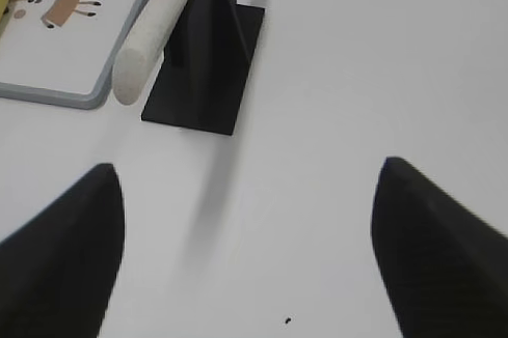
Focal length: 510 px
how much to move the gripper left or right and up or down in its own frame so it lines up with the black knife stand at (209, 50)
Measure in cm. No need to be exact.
3 centimeters to the left, 6 centimeters down

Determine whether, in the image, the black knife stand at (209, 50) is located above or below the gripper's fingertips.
above

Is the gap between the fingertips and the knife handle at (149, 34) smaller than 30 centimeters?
yes

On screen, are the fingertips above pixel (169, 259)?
yes

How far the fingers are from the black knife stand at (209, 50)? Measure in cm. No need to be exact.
roughly 30 centimeters

